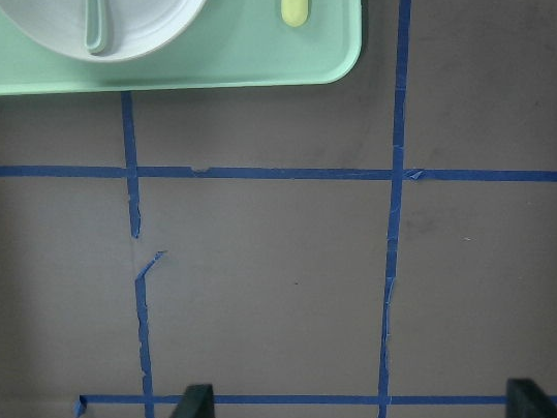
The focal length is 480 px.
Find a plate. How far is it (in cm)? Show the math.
Location: (145, 12)
Edges: (6, 16), (195, 16)
Size in pixels = 195 - 6 = 189 px
Real size ~ 14.8 cm
Depth = focal length * real size / size in pixels = 480 * 14.8 / 189 = 37.6 cm
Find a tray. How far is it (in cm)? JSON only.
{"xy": [248, 68], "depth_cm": 41.3}
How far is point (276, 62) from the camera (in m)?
0.412
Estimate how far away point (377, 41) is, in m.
0.413
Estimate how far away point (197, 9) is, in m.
0.381
